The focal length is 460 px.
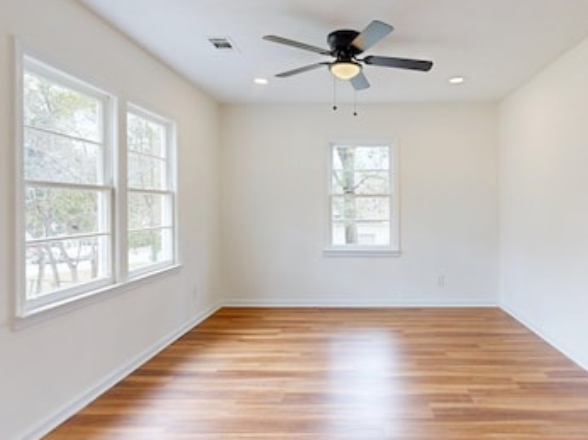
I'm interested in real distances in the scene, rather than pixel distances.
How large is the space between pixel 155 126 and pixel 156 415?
261cm

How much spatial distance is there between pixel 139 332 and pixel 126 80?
1992mm

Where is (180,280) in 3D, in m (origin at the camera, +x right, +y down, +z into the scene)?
(-1.09, 0.59, 4.77)

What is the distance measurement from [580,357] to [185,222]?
384cm

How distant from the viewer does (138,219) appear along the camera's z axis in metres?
4.14

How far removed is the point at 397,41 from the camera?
3.36 meters

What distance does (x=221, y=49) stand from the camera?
12.3 ft

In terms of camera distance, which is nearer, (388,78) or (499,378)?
(499,378)

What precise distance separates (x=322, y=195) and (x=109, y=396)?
129 inches

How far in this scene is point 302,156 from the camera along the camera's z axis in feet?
18.9

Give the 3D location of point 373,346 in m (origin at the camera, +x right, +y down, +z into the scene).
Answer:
(0.74, 1.13, 4.11)

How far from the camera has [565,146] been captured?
359 cm

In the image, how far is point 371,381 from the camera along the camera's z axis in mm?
3307

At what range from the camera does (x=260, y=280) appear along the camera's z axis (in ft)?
19.5

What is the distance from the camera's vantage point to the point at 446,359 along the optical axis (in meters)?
3.69

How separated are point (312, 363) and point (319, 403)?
764mm

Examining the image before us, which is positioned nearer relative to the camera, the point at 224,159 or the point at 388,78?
the point at 388,78

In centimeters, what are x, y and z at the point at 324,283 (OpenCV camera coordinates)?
(42, 79, 581)

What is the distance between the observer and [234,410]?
297 centimetres

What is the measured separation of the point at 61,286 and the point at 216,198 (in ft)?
9.46

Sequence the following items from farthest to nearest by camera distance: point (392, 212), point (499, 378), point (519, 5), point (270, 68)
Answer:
1. point (392, 212)
2. point (270, 68)
3. point (499, 378)
4. point (519, 5)

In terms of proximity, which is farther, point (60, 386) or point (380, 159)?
point (380, 159)

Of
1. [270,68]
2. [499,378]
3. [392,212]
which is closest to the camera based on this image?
[499,378]
